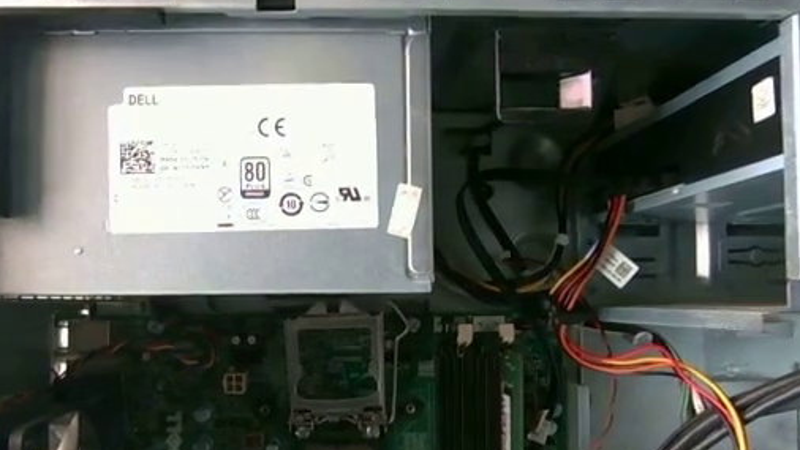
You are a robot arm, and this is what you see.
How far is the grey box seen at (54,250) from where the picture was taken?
Approximately 18.1 centimeters.
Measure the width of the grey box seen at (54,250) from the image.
Approximately 7.9 centimeters.
